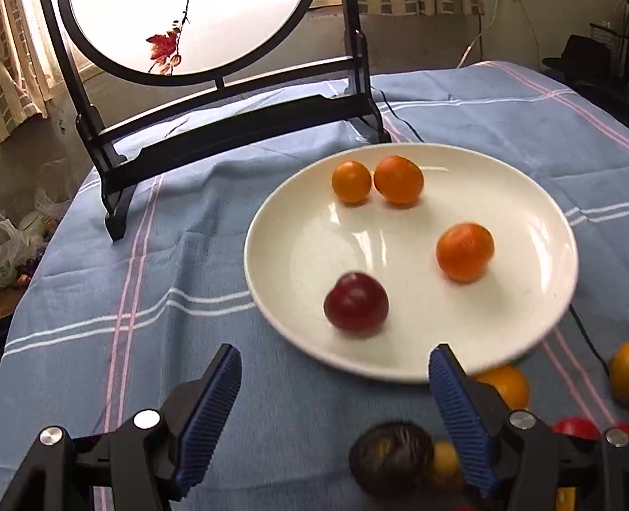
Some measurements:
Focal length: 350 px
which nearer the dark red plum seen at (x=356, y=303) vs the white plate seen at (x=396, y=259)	the dark red plum
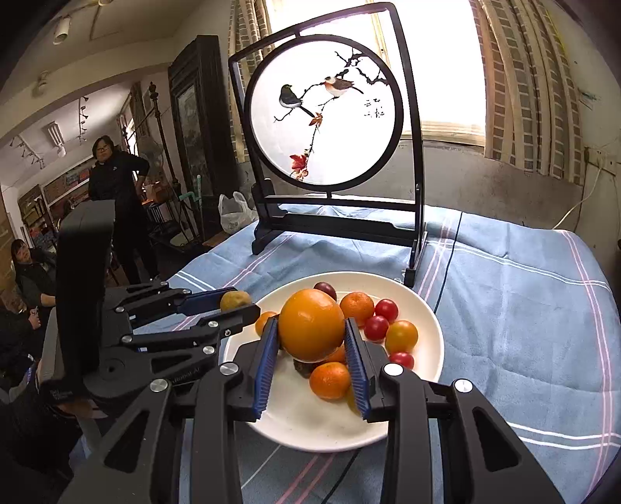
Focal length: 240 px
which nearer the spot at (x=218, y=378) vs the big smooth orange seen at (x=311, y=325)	the spot at (x=218, y=378)
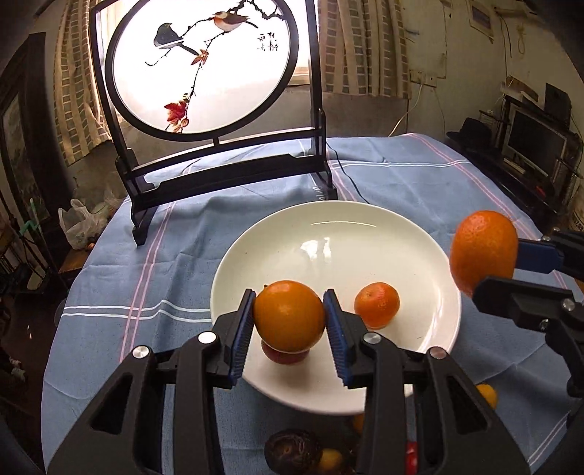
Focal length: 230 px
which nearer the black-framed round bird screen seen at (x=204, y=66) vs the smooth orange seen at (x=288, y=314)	the smooth orange
